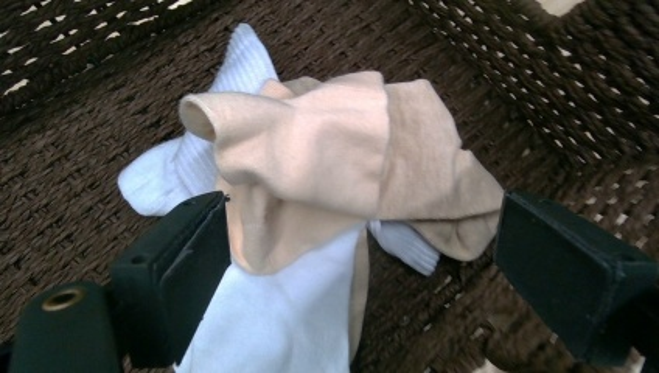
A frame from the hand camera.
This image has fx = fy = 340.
The surface at [435, 247] has a depth from the camera of 19.6 centimeters.
From the camera's viewpoint, the closer of the surface at [36, 72] and the surface at [280, 163] is the surface at [280, 163].
From the lens, the surface at [552, 112] is about 21.1 centimeters away.
The surface at [205, 118] appears at a camera distance of 13.9 centimeters.
The surface at [453, 339] lies at roughly 15.7 centimeters from the camera.
The distance separating the surface at [552, 112] and the surface at [205, 118] is roughly 20.6 centimeters.
From the lens, the surface at [333, 95] is about 15.5 centimeters away.
